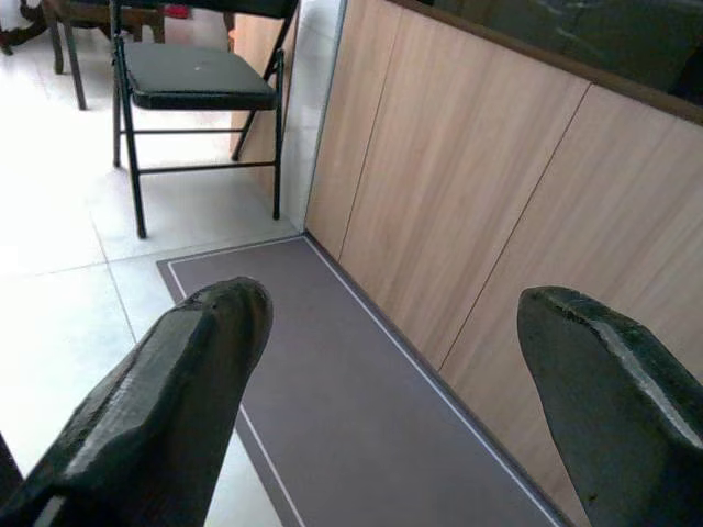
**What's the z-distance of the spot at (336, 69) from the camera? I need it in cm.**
117.5 centimetres

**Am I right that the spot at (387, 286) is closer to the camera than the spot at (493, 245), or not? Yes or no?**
no

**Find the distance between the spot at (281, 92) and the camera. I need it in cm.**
131.9 centimetres

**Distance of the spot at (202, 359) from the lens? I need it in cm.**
6.8 centimetres

